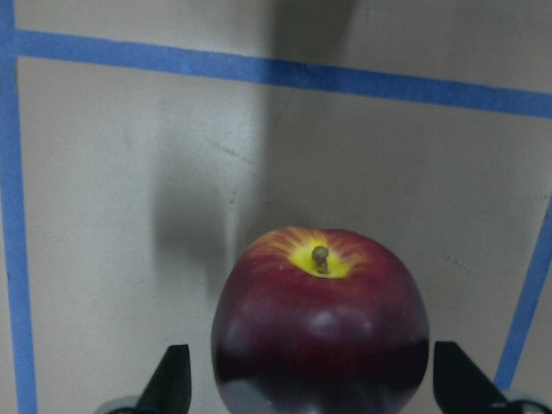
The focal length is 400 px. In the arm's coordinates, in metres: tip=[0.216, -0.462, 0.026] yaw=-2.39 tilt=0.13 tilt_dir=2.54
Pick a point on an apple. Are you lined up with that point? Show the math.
Apple: at (319, 328)
Where the gripper would land: (309, 352)
Gap right in the picture ≈ 0.001 m
Gap up in the picture ≈ 0.025 m
Picture right, in the arm's axes = (cos(yaw), sin(yaw)) = (cos(-2.39), sin(-2.39)) = (-0.731, -0.683)
Picture up, in the arm's axes = (-sin(yaw), cos(yaw)) = (0.683, -0.731)
Move = gap right * picture right + gap up * picture up = 0.001 * (-0.731, -0.683) + 0.025 * (0.683, -0.731) = (0.016, -0.019) m
Goal = tip + move = (0.216, -0.462) + (0.016, -0.019) = (0.232, -0.481) m
Distance to move = sqrt(0.016^2 + (-0.019)^2) = 0.025 m
Lined up (within 0.02 m)? 0.025 >= 0.02, so no
